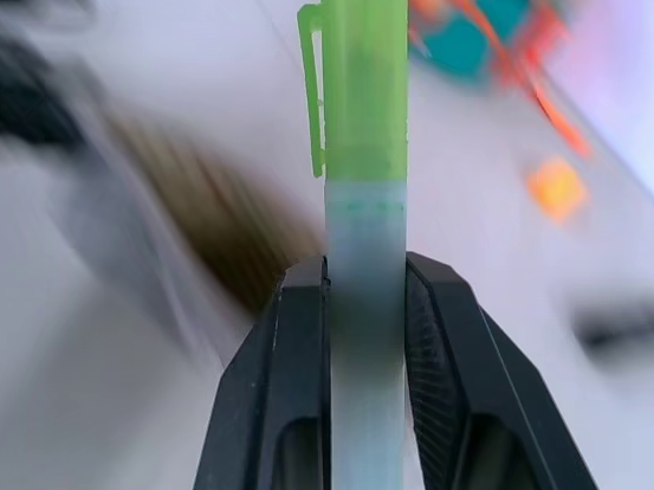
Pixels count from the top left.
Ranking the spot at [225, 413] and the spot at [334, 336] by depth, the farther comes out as the spot at [334, 336].
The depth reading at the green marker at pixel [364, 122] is 8.6 cm.
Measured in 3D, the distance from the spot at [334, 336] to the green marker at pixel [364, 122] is 4.2 cm.
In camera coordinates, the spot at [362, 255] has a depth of 8.9 cm.
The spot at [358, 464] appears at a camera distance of 9.9 cm.
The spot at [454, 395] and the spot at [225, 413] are 3.1 cm apart.
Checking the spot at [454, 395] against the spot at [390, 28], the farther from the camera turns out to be the spot at [390, 28].
